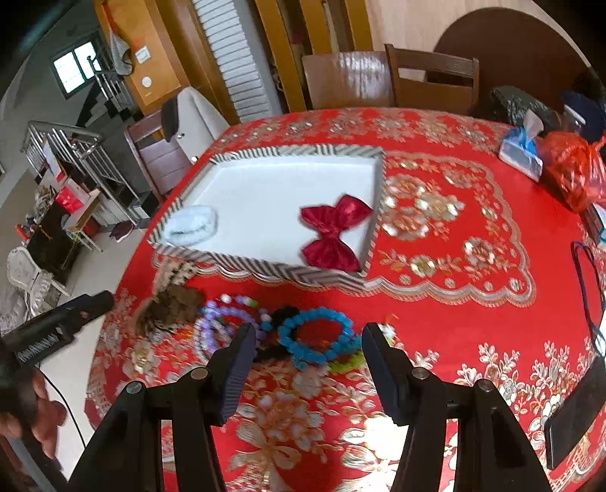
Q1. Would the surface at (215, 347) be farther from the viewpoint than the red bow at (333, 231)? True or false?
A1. False.

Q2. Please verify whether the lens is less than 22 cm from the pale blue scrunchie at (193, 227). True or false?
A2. False.

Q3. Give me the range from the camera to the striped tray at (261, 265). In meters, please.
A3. 0.242 m.

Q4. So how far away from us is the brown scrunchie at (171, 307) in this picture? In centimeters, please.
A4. 24.8 cm.

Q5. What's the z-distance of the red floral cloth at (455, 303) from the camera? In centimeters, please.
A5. 20.4 cm.

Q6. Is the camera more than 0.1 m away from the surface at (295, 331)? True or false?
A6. True.

